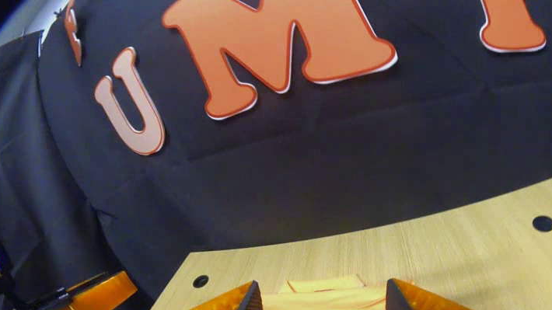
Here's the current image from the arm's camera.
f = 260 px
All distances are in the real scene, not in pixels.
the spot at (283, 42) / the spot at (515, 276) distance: 56cm
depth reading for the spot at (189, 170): 55cm
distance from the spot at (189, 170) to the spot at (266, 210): 21cm
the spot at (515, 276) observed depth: 20cm
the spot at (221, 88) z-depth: 43cm
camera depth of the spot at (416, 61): 32cm
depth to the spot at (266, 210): 55cm
